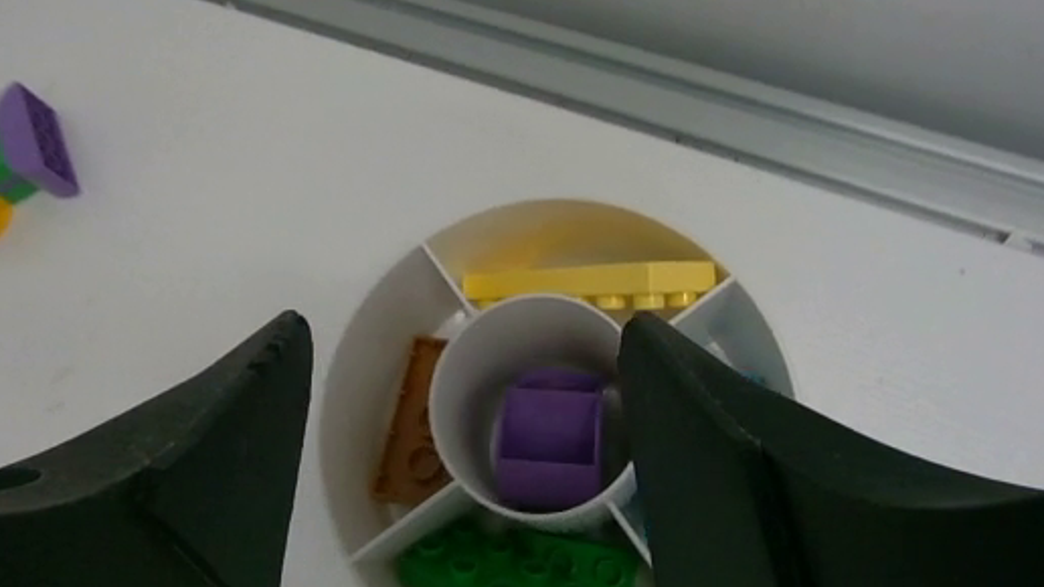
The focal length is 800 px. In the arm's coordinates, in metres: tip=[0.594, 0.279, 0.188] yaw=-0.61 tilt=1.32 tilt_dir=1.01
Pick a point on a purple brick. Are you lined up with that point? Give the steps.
Purple brick: pixel (27, 124)
Going straight down, the gripper lands at: (533, 449)
Gap right in the picture ≈ -0.263 m
Gap up in the picture ≈ 0.183 m
Picture right, in the arm's axes = (cos(yaw), sin(yaw)) = (cos(-0.61), sin(-0.61)) = (0.820, -0.573)
Picture up, in the arm's axes = (-sin(yaw), cos(yaw)) = (0.573, 0.820)
Move = gap right * picture right + gap up * picture up = -0.263 * (0.820, -0.573) + 0.183 * (0.573, 0.820) = (-0.111, 0.301) m
Target = tip + move = (0.594, 0.279) + (-0.111, 0.301) = (0.483, 0.580) m
Length of the move = sqrt((-0.111)^2 + 0.301^2) = 0.321 m
Lined up (within 0.02 m)? 0.321 >= 0.02, so no
